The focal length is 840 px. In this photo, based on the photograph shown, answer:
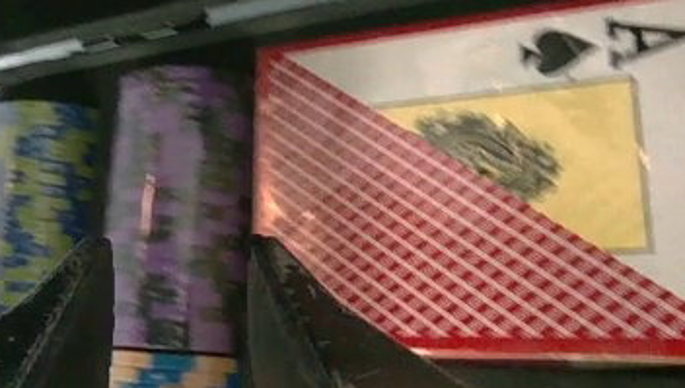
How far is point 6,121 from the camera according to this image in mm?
219

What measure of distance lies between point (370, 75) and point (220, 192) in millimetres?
45

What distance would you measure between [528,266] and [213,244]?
0.07 meters

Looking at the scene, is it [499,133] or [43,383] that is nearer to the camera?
[43,383]

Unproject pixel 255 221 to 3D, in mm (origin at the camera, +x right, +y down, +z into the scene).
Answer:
(-19, 6, 177)

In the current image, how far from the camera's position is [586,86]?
0.16 m

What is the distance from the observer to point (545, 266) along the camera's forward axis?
157mm

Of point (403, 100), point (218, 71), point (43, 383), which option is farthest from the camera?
point (218, 71)

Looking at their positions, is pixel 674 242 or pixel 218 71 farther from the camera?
pixel 218 71

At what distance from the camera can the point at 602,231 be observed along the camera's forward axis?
15.5 centimetres

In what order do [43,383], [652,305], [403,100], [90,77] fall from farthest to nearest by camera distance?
[90,77] > [403,100] > [652,305] > [43,383]

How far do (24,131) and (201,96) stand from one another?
0.06m

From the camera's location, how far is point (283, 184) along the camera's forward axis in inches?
6.94

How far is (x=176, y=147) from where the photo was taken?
193 millimetres

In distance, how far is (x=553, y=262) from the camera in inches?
6.16

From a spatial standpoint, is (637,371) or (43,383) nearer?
(43,383)

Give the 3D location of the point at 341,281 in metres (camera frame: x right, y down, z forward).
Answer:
(-0.001, 0.017, 0.168)

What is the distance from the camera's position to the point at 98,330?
108mm

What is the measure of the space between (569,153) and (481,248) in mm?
23

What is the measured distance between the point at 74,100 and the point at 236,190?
0.07 meters

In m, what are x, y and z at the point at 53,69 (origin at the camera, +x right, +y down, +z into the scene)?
(-0.085, -0.037, 0.236)

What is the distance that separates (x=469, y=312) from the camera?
0.524 ft
